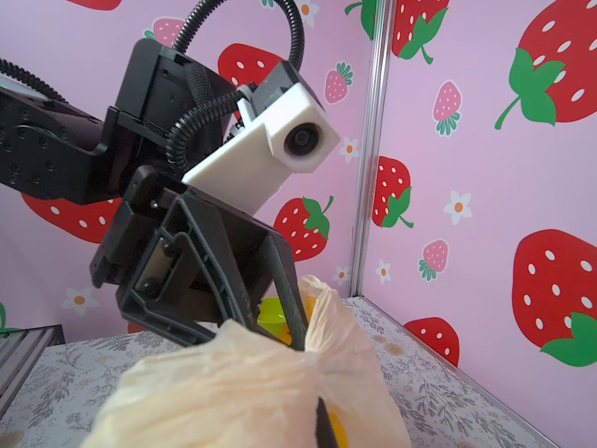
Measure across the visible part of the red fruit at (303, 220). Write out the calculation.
Real size ~ 15.9 cm
Edges: (302, 197), (306, 259)
Size in pixels = sqrt((306 - 302)**2 + (259 - 197)**2) = 62 px
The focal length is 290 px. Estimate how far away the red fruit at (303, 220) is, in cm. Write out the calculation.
Distance from the camera = focal length * real size / size in pixels = 290 * 15.9 / 62 = 74.4 cm
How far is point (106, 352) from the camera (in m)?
0.543
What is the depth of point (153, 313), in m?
0.135
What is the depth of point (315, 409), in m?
0.082
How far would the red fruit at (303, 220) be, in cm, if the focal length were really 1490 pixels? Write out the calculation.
Distance from the camera = focal length * real size / size in pixels = 1490 * 15.9 / 62 = 382.1 cm
